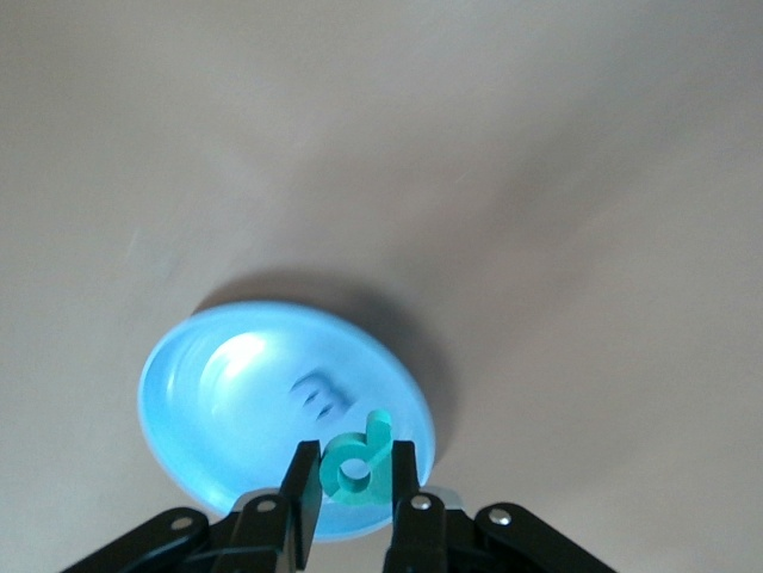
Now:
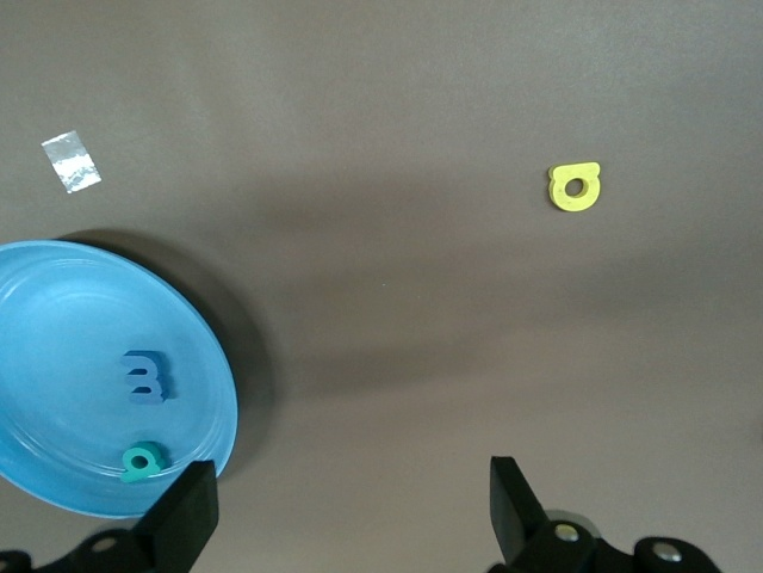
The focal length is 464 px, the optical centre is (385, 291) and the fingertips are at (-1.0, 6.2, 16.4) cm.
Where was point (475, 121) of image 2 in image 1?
out of view
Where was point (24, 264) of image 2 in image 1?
[178, 359]
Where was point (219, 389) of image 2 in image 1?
[386, 372]
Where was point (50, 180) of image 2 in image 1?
[151, 283]
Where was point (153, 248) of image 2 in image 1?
[257, 282]
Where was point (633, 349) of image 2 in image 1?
out of view
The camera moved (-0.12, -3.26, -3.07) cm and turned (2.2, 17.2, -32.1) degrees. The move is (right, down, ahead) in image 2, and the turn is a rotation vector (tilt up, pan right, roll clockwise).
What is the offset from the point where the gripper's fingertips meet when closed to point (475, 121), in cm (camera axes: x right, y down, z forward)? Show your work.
In image 1: out of view, so can't triangulate
Depth by eye ≈ 24.1 cm
Right of the camera = (x - centre x) · depth / focal length = (475 - 385) · 24.1 / 464 = 4.7 cm
Down from the camera = (y - centre y) · depth / focal length = (121 - 291) · 24.1 / 464 = -8.8 cm
Offset = (right, down, depth) - fingertips = (4.7, -8.8, 24.1) - (-1.0, 6.2, 16.4) = (5.7, -15.0, 7.7) cm
Between the fingers? no
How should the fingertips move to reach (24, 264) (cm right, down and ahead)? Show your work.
In image 1: (178, 359)
Lens distortion: small
Without the rotation = (178, 359) rotated by (-2.2, -17.2, 32.1) degrees = (-26, 202)
Parallax in y = 202 - 264 = -62 px
Pixels from centre = 202 - 291 = -89 px
Depth = (focal length · move down - pixels from centre · move ahead) / parallax = (464 · (-3.26) - (-89) · (-3.07)) / (-62) = (-1512.64 - 273.23) / (-62) = -1785.87 / (-62) = 28.8 cm
Right of the camera ≈ -22.7 cm
Down from the camera ≈ -1.7 cm
Offset = (right, down, depth) - fingertips = (-22.7, -1.7, 28.8) - (-1.0, 6.2, 16.4) = (-21.7, -7.9, 12.4) cm
Between the fingers? no
